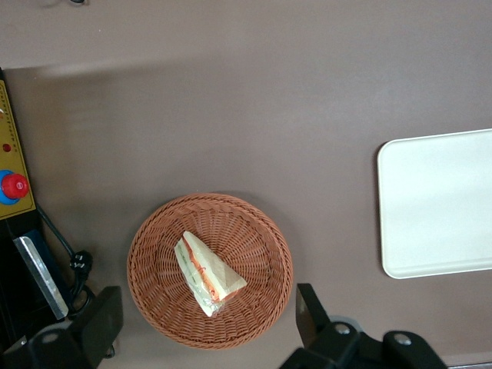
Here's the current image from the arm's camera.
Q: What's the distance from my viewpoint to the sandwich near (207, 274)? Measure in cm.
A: 47.8 cm
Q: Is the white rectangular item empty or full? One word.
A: Empty
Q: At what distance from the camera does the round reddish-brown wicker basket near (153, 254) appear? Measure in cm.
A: 55.6 cm
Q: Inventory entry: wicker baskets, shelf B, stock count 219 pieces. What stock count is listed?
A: 219 pieces
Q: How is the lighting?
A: Soft, with faint shadows
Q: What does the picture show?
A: A wrapped sandwich sits in a round woven basket on a grey surface, with a white rectangular tray to the right and a yellow and black device with a red button at the left.
